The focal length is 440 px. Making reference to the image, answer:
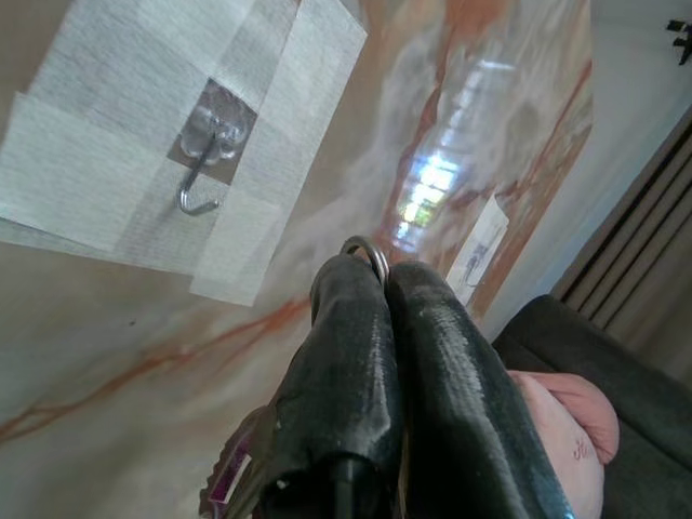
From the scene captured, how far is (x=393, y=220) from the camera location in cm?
24.3

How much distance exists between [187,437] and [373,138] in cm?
15.5

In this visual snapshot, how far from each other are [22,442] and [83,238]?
68mm

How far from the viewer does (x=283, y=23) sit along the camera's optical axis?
0.422 ft

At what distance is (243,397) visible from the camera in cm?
21.3

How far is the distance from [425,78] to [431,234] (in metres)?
0.118

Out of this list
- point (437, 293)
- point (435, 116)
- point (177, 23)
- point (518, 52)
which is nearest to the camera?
point (437, 293)

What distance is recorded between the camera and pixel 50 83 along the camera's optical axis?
9.2 cm

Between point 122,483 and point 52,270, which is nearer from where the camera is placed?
point 52,270

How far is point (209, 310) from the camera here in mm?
165

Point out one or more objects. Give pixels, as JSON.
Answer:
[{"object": "key ring", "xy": [371, 252]}, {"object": "purple tag", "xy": [233, 477]}]

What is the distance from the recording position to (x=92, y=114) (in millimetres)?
101

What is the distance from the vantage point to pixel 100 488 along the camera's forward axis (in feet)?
0.543

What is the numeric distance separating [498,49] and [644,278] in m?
1.075

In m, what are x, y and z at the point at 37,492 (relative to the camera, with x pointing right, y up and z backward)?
(-0.100, -0.079, -0.143)

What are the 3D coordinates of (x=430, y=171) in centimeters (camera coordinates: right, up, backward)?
(5.0, 4.6, -25.0)

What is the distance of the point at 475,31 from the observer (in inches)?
8.51

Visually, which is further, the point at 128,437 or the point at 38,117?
the point at 128,437
